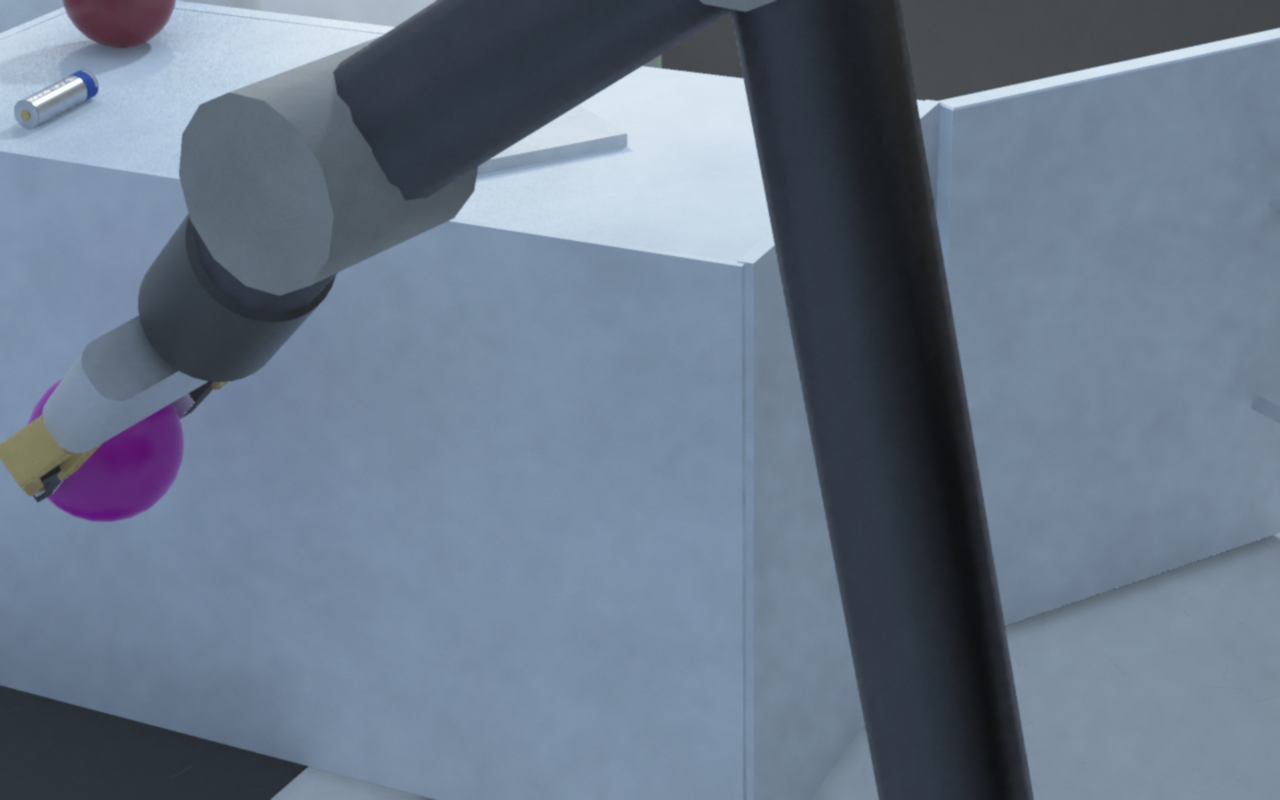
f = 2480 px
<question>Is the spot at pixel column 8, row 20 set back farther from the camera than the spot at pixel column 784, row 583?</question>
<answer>Yes</answer>
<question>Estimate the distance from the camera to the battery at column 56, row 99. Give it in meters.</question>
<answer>The battery at column 56, row 99 lies at roughly 1.161 meters from the camera.</answer>
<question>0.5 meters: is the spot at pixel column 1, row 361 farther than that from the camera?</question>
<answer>Yes</answer>
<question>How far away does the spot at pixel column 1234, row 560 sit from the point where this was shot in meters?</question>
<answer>The range from the camera to the spot at pixel column 1234, row 560 is 1.365 meters.</answer>
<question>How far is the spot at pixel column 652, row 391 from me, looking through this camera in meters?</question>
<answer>In camera coordinates, the spot at pixel column 652, row 391 has a depth of 1.023 meters.</answer>
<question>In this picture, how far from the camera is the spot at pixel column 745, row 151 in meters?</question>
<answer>The z-distance from the camera to the spot at pixel column 745, row 151 is 1.107 meters.</answer>
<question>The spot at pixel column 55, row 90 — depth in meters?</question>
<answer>The camera is separated from the spot at pixel column 55, row 90 by 1.164 meters.</answer>
